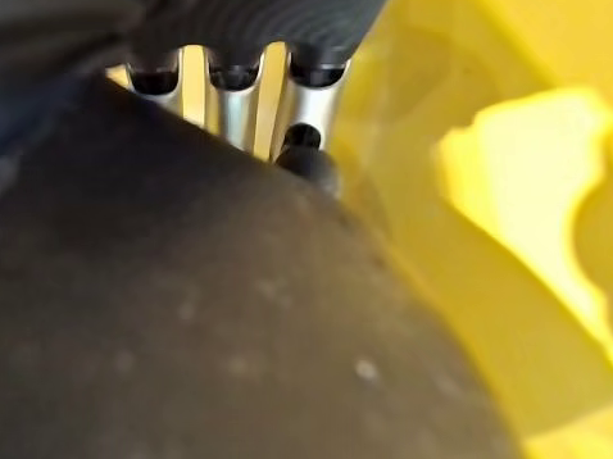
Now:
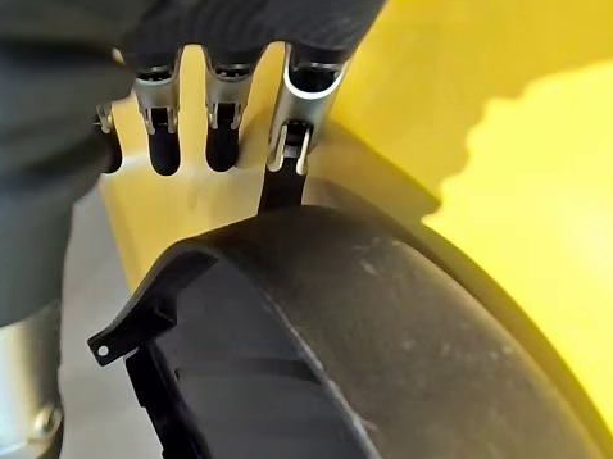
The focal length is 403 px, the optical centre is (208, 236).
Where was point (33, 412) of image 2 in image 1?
moved
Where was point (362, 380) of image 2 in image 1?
moved
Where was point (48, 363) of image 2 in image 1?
on the gripper
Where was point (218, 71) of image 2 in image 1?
on the gripper
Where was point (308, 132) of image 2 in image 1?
on the gripper
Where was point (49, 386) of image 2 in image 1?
on the gripper
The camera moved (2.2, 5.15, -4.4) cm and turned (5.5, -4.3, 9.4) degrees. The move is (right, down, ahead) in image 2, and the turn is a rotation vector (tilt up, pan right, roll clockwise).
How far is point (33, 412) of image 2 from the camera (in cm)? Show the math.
Match in image 1: it moved, so can't triangulate
Depth ≈ 7.9 cm
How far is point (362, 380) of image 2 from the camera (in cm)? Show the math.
Match in image 1: it moved, so can't triangulate
Depth ≈ 8.1 cm
